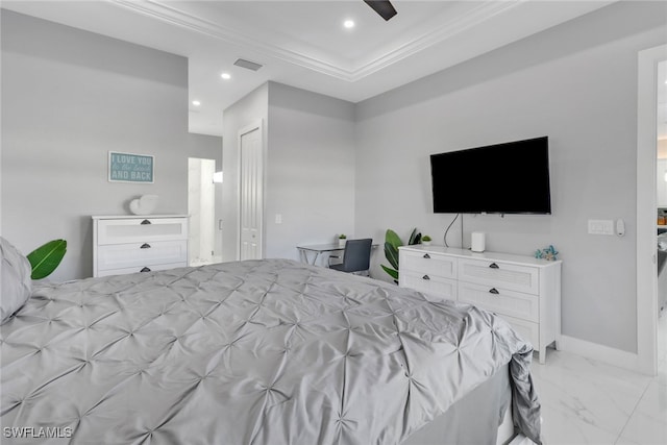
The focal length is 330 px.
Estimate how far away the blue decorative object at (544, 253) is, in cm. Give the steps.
Endpoints: (534, 252), (559, 252)
True size ≈ 21.7 cm
Size in the image = 559 − 534 = 25 px
Distance from the camera = focal length × true size / size in the image = 330 × 21.7 / 25 = 286.4 cm
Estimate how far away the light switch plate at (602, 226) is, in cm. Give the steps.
Endpoints: (587, 227), (614, 227)
True size ≈ 21.9 cm
Size in the image = 614 − 587 = 27 px
Distance from the camera = focal length × true size / size in the image = 330 × 21.9 / 27 = 267.7 cm
